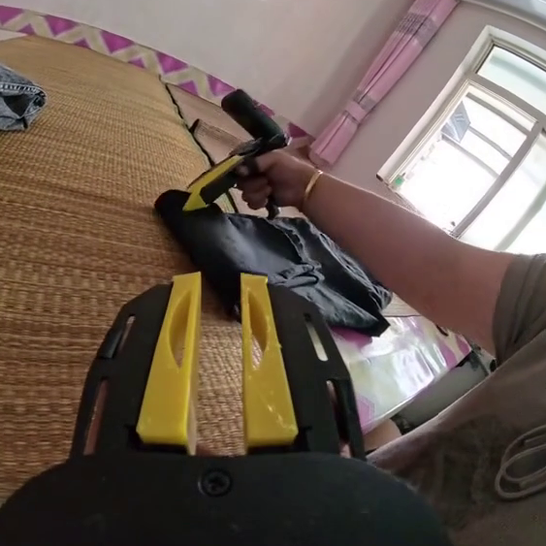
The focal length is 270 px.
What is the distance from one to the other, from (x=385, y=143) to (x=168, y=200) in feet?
7.96

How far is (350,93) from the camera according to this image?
2.50 metres

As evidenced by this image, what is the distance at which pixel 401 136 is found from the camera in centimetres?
214.0

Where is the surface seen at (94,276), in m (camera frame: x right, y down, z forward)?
(-0.201, 0.005, 0.267)

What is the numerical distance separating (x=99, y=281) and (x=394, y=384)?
2.029 ft

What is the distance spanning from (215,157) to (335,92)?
7.631 feet

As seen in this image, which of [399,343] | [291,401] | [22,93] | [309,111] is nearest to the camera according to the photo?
[291,401]

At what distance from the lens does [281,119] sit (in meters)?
2.45

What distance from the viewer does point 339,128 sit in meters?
2.37

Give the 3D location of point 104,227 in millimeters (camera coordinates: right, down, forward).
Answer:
(-232, -65, 329)

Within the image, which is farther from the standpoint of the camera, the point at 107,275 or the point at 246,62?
the point at 246,62

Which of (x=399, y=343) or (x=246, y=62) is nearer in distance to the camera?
(x=399, y=343)

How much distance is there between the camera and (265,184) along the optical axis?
41.7 centimetres

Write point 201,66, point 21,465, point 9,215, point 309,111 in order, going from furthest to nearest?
point 309,111 > point 201,66 > point 9,215 > point 21,465

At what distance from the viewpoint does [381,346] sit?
2.144ft

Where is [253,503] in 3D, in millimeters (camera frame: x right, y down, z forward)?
(-2, 45, 43)

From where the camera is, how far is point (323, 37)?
1963mm

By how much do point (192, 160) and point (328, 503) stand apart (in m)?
0.79

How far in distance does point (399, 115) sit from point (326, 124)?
2.656 ft

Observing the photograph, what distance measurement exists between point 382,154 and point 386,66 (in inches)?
34.55

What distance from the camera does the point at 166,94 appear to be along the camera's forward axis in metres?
1.30

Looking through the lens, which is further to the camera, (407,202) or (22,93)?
(407,202)

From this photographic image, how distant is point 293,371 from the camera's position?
8.0 cm
